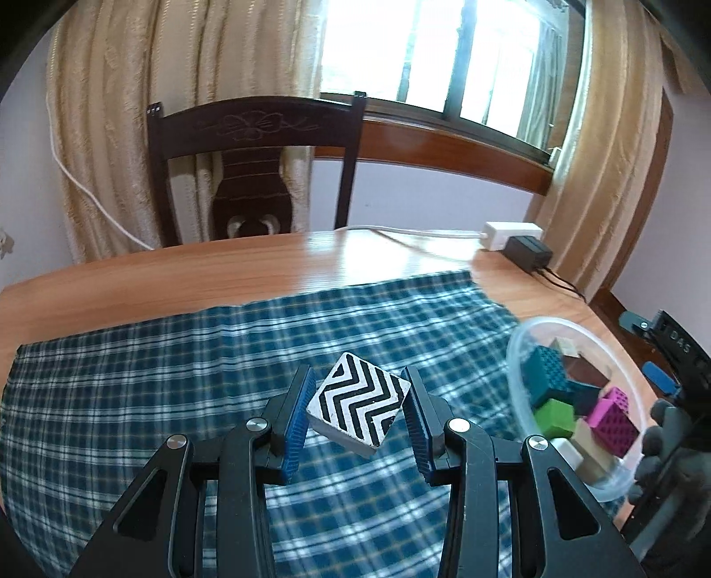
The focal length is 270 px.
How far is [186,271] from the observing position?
1.123ft

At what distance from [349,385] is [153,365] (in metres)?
0.230

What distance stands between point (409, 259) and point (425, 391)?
361mm

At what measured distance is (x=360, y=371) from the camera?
107mm

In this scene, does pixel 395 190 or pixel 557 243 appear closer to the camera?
pixel 395 190

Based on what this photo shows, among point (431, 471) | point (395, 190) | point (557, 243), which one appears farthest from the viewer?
point (557, 243)

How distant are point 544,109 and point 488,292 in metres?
2.793

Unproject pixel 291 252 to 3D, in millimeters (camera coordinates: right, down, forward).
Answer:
(-100, -75, 410)

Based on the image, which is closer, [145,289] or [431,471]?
[431,471]

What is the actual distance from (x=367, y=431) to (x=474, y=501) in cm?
4.8

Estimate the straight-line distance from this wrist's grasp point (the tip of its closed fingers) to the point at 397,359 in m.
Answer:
0.125

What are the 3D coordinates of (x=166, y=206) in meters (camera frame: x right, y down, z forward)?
(-0.384, -0.193, 0.433)

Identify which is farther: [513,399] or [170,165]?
[170,165]

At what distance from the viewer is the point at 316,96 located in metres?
0.434

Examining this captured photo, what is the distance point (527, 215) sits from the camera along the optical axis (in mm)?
889

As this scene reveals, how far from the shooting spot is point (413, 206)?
79.1 cm

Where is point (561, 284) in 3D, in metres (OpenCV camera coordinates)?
(0.383, -0.032, 0.406)

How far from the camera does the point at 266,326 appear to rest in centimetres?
26.7

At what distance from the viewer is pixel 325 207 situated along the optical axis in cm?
73.7

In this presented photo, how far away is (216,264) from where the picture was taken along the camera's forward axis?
0.365 metres

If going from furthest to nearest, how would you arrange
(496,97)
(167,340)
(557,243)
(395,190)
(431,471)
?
(496,97)
(557,243)
(395,190)
(167,340)
(431,471)

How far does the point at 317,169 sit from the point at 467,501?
739 millimetres

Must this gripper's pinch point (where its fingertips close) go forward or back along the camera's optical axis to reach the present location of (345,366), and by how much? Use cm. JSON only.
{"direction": "back", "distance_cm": 2.3}

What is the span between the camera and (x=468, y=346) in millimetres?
264

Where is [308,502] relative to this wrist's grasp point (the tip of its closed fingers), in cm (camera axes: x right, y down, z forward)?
(-3.2, 9.8, 1.3)

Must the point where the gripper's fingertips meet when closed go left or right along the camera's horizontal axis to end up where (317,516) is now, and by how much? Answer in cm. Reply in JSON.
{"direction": "left", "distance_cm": 2.5}

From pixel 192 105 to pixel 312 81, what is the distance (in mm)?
242
